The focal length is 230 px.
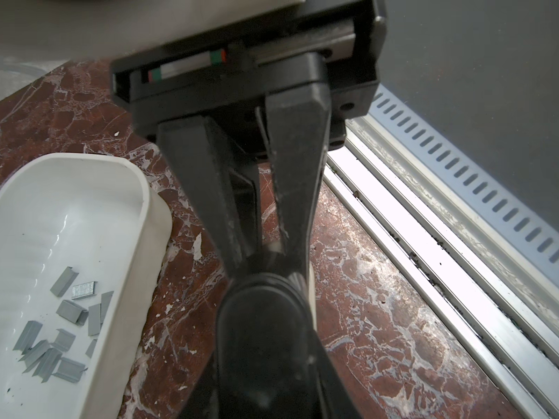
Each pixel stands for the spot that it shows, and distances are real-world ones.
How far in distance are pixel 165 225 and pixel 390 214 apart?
229mm

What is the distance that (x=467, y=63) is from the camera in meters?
0.293

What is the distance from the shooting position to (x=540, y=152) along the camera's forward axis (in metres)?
0.247

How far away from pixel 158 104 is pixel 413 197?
0.802 feet

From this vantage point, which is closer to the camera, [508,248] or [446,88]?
[508,248]

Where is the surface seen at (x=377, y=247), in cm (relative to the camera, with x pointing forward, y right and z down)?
(23.3, 9.5, 3.4)

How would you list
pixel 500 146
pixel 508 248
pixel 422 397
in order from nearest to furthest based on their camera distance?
pixel 422 397, pixel 508 248, pixel 500 146

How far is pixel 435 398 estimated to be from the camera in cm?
19.0

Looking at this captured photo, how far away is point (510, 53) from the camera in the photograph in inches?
11.43

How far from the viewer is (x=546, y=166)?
9.50 inches

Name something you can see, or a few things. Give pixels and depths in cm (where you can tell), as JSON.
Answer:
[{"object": "stapler", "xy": [263, 326]}, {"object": "white tray", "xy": [150, 232], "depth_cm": 20.9}]

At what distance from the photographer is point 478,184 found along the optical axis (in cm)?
24.3

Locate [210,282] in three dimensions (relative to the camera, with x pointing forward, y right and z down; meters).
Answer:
(0.235, -0.070, 0.069)

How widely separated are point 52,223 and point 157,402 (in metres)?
0.213

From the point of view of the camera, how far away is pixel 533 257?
0.216 m

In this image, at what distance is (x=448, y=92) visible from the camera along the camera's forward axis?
11.13 inches

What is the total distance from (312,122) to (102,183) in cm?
27.2

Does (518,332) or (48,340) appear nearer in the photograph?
(518,332)
